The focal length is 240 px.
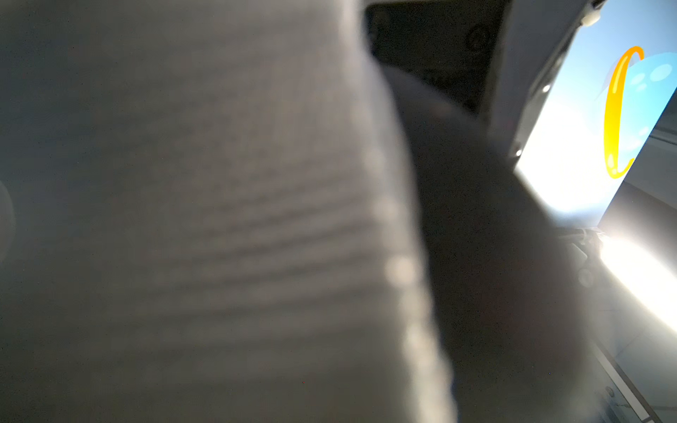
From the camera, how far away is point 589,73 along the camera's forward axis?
0.496 meters

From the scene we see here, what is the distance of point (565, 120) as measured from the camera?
1.812 ft

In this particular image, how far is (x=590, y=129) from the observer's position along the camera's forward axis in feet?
1.840

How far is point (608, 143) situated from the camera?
22.82 inches

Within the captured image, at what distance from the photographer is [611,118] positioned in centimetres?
54.6

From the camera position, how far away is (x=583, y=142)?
581mm

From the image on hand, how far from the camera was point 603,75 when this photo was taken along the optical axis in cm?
49.7
